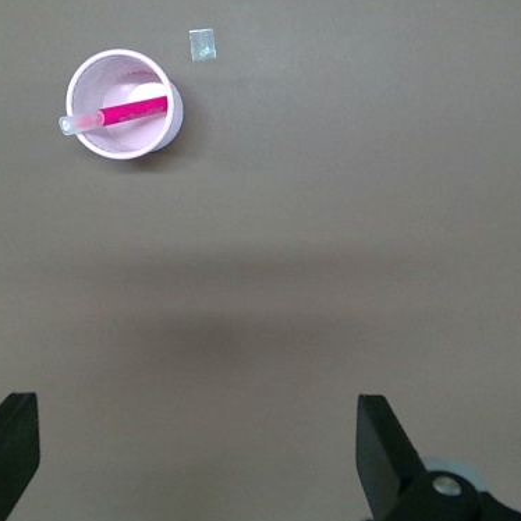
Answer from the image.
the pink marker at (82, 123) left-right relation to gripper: Left
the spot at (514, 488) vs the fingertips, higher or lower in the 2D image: Lower
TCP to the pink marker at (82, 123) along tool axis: 0.303 m
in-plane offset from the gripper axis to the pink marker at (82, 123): Left by 0.118 m, up by 0.103 m
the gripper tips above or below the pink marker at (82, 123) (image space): Below
